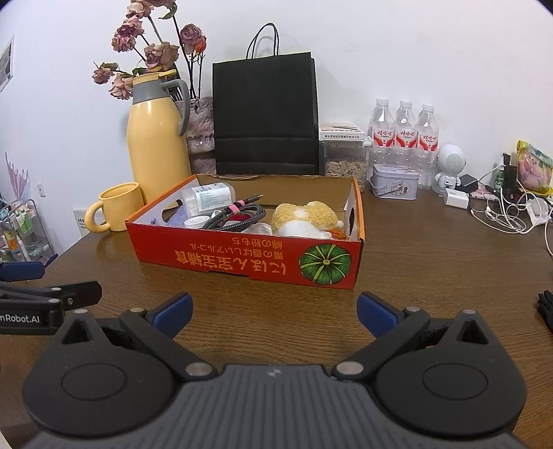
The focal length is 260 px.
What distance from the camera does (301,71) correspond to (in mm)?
484

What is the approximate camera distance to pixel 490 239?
37.5 cm

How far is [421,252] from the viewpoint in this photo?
35.8 cm

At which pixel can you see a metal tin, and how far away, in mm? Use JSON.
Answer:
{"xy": [394, 187], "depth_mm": 536}

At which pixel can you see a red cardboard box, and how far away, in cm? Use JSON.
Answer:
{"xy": [242, 257], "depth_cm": 31.0}

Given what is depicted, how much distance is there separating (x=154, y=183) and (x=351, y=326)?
0.479 metres

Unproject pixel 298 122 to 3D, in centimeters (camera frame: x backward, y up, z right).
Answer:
(-54.4, 24.4, 5.1)

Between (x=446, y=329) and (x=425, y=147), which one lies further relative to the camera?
(x=425, y=147)

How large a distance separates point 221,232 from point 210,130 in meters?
0.422

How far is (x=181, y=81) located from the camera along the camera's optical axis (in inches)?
17.47

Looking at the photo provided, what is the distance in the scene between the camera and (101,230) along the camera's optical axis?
44.9cm

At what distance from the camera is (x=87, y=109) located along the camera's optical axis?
76.8 centimetres

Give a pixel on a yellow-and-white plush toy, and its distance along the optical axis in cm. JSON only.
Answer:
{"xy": [304, 219], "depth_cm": 36.0}

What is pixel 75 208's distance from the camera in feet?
3.456

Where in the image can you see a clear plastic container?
(207, 197)

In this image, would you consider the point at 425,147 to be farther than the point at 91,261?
Yes

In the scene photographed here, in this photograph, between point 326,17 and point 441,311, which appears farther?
point 326,17

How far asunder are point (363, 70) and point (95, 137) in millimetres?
1010

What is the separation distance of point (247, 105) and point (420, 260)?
0.494 m

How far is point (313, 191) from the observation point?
48.4cm

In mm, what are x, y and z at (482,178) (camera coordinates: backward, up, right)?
(-545, 148, 582)

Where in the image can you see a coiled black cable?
(238, 219)
